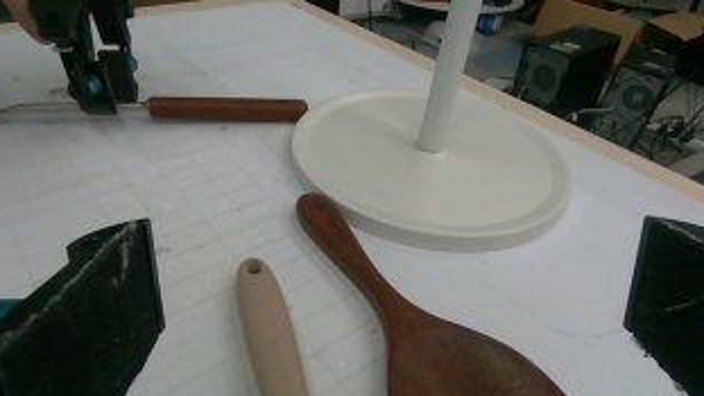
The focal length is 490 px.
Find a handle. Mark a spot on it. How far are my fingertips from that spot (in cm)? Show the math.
Where the fingertips would meet: at (379, 245), depth ≈ 11.2 cm
Handle: at (263, 315), depth ≈ 22.8 cm
Ahead = object depth - fingertip depth = 22.8 - 11.2 = 11.6 cm
Right of the fingertips ≈ -4.4 cm
Down from the fingertips ≈ 3.9 cm
Straight-line distance = √(ahead² + right² + down²) = √(11.6² + (-4.4)² + 3.9²) = 13.0 cm
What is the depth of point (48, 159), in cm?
34.2
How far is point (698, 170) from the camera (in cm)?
156.1
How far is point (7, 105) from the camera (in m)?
0.398
